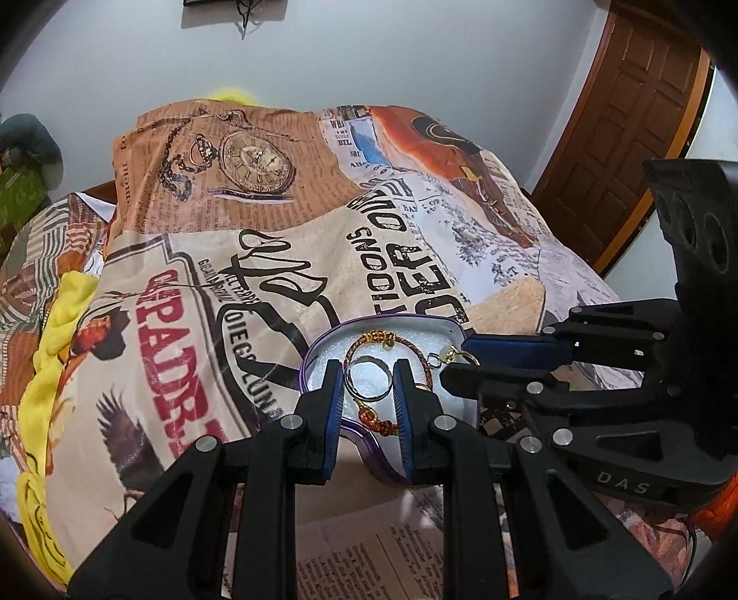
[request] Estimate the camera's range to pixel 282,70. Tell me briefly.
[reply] That's 0.838 meters.
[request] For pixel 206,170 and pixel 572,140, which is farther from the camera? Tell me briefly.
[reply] Farther: pixel 572,140
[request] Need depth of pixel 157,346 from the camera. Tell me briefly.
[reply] Looks like 0.140 meters.
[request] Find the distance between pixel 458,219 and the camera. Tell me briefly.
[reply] Depth: 0.301 meters.
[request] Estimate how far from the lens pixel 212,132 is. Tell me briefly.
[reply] 0.318 meters from the camera.
